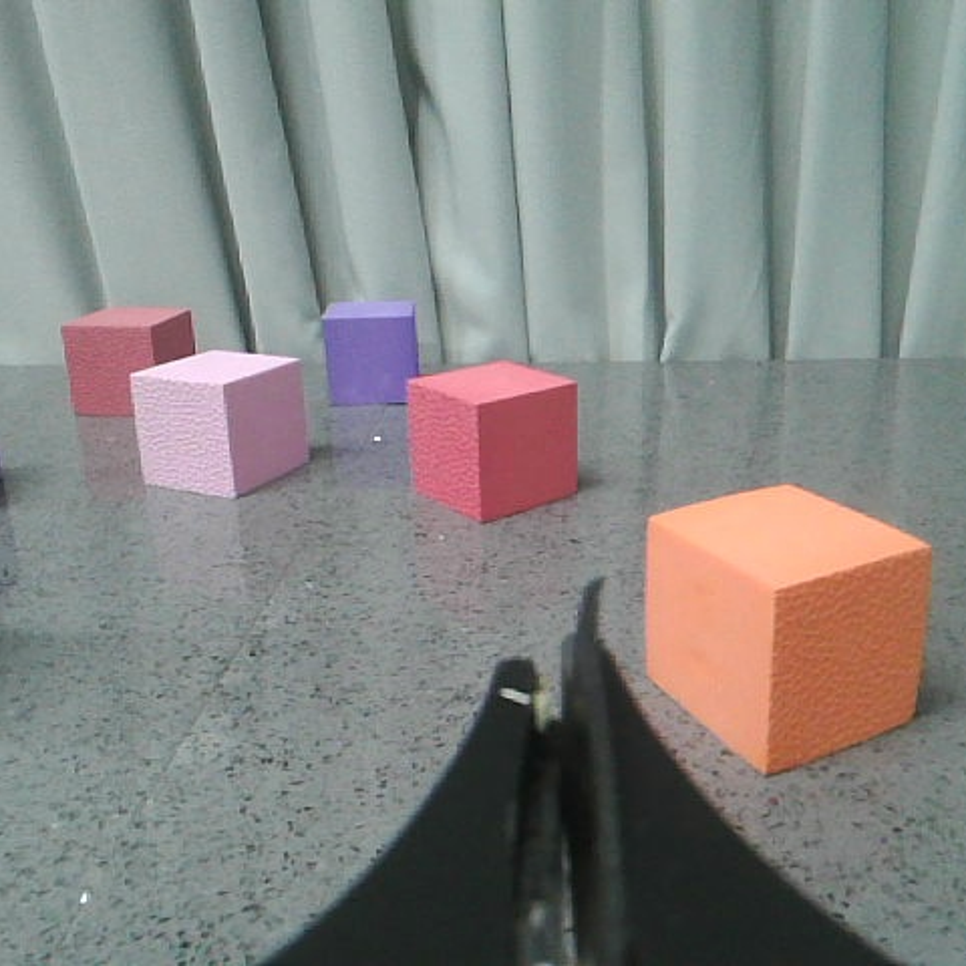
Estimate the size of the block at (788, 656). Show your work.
Actual size ≈ 9.2 cm
Edge pixels: (788, 486), (788, 767)
Size in the image = 767 - 486 = 281 px
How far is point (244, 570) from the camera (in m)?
0.422
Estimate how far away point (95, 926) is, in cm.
23.6
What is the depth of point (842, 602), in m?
0.278
